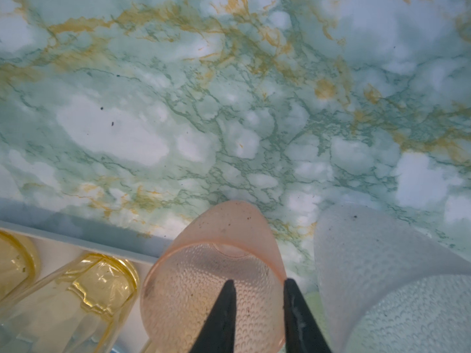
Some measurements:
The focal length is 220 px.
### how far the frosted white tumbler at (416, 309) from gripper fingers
Roughly 2.4 in.

